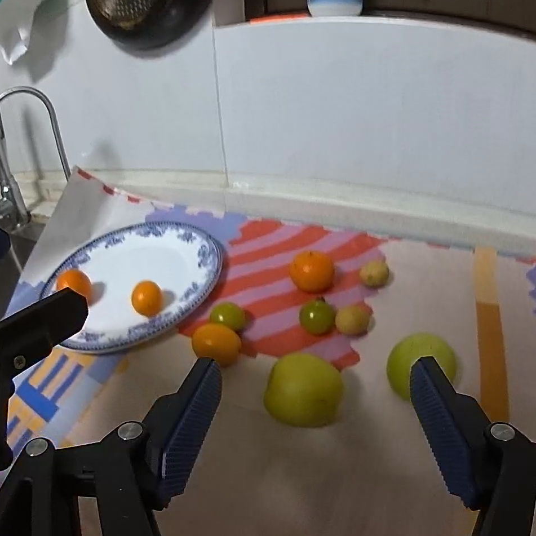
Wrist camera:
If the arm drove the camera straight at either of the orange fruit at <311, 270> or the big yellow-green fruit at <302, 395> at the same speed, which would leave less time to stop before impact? The big yellow-green fruit
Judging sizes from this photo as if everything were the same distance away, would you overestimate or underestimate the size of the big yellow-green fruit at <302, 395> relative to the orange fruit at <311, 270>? Overestimate
